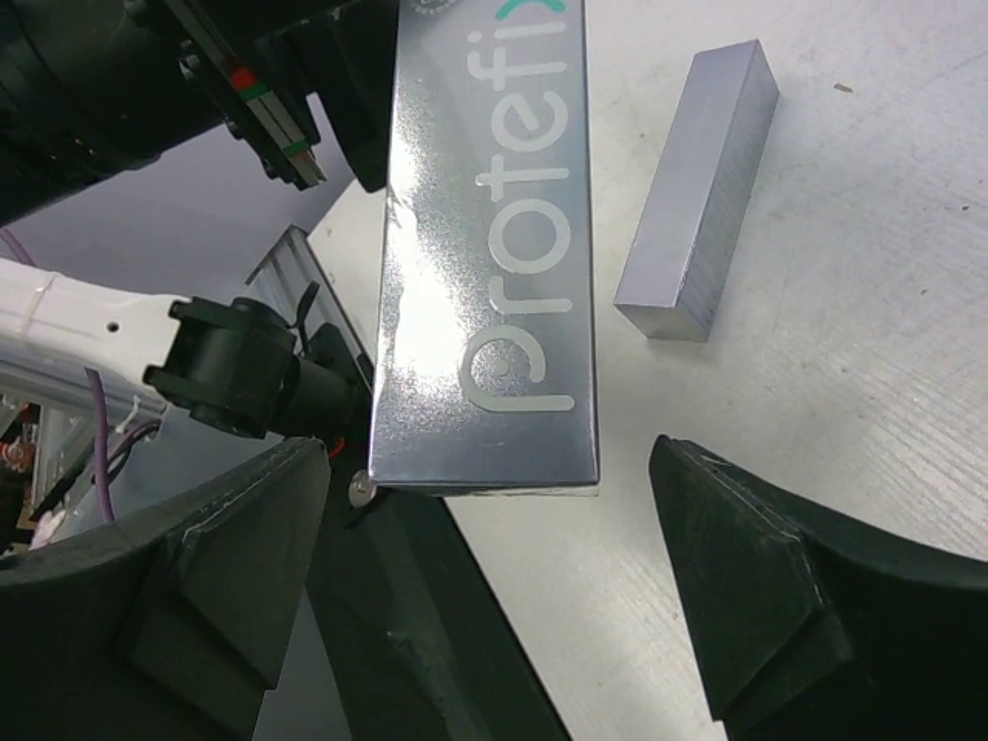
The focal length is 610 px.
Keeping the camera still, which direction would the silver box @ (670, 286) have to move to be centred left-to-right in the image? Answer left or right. left
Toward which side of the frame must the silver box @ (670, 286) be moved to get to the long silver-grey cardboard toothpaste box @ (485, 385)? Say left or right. left
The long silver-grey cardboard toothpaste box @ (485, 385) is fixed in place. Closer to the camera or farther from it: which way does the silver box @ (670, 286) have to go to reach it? closer
